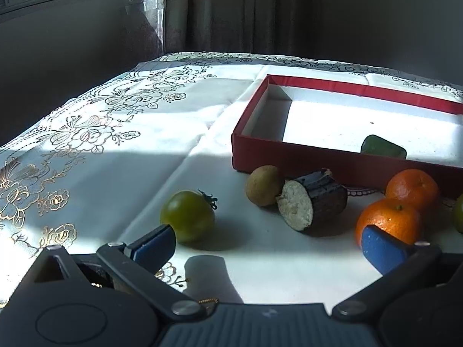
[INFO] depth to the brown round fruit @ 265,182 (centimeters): 19
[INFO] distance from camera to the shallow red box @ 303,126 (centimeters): 32
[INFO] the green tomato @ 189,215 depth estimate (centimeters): 16
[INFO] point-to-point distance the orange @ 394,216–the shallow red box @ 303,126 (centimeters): 19
